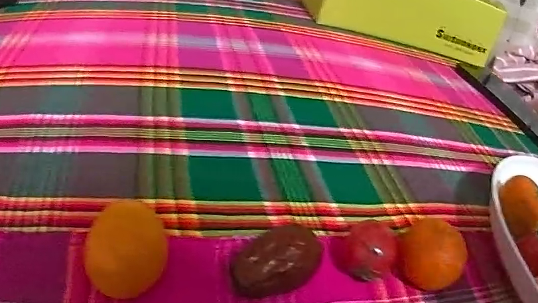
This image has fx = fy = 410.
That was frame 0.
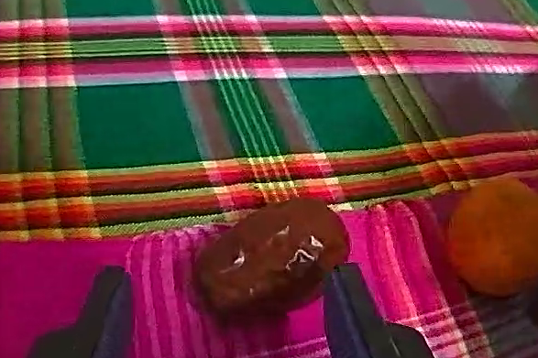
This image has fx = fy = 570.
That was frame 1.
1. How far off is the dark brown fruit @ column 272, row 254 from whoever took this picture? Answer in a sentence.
The distance between the lens and the dark brown fruit @ column 272, row 254 is 133 mm.
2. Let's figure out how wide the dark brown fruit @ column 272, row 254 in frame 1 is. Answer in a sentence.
The dark brown fruit @ column 272, row 254 in frame 1 is roughly 26 mm across.
